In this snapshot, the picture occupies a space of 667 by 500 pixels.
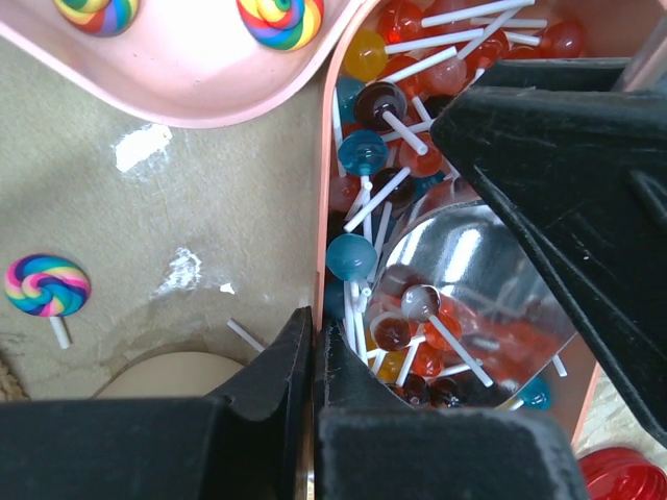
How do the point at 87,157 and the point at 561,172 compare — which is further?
the point at 87,157

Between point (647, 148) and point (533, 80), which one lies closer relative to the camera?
point (647, 148)

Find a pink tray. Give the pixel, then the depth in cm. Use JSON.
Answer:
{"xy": [323, 216], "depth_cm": 11.5}

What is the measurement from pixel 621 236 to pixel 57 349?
189 millimetres

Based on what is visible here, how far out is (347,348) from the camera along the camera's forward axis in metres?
0.105

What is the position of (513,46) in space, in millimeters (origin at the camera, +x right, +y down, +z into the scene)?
(57, -68, 132)

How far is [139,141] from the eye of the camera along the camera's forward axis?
13.6cm

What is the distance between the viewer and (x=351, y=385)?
81 mm

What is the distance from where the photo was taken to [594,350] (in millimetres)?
82

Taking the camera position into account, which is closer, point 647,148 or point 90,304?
point 647,148

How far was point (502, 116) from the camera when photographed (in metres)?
0.072

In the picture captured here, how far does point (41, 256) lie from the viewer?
14.2cm

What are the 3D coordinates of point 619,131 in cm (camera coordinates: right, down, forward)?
(4.3, -1.9, 6.2)

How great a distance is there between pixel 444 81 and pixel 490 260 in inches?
2.29

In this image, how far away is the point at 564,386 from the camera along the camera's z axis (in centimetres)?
16.0

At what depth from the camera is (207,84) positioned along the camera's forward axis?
5.07 inches

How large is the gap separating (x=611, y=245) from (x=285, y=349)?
2.95 inches

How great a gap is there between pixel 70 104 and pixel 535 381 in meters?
0.197
